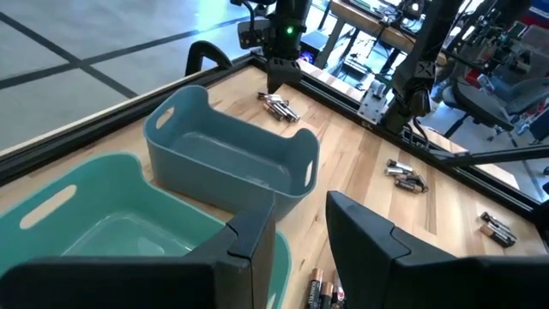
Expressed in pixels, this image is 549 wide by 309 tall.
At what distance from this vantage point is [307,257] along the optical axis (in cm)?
34.2

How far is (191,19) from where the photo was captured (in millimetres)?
2988

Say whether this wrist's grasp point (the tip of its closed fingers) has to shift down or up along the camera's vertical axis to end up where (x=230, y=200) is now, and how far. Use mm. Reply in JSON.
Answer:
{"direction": "down", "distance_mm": 33}

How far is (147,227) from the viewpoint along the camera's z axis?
0.30 meters

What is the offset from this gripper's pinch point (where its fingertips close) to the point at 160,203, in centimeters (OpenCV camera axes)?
(-13.2, 3.0, 18.1)

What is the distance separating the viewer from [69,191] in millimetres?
257

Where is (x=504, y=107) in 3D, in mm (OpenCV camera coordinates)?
(1804, -392, 2175)

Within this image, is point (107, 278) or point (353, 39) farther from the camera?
point (353, 39)

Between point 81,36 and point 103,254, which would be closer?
point 103,254

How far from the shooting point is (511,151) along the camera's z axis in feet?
1.85

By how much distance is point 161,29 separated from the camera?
2.57 meters

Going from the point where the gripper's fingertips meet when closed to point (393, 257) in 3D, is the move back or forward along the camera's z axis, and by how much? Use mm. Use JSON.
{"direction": "back", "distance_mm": 50}

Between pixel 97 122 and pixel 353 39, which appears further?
pixel 353 39

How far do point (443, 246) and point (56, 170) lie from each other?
21.61 inches

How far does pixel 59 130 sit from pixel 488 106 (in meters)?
2.40

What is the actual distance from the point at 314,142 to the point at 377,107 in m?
0.36

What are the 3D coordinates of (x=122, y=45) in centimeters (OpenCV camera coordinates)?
(-120.9, -86.9, 215.0)

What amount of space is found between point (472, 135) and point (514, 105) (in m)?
0.74

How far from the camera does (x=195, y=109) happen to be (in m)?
0.41

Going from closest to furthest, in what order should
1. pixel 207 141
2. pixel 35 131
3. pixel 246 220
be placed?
1. pixel 246 220
2. pixel 207 141
3. pixel 35 131

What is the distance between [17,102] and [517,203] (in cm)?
207.9

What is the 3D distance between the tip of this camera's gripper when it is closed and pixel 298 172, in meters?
0.32

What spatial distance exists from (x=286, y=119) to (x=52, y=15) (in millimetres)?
2578

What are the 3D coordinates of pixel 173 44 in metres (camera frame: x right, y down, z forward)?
(-0.914, -0.999, 2.443)

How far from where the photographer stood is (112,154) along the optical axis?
0.27 metres

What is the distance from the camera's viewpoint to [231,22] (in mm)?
3310

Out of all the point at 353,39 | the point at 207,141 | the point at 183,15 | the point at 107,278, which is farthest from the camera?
the point at 183,15
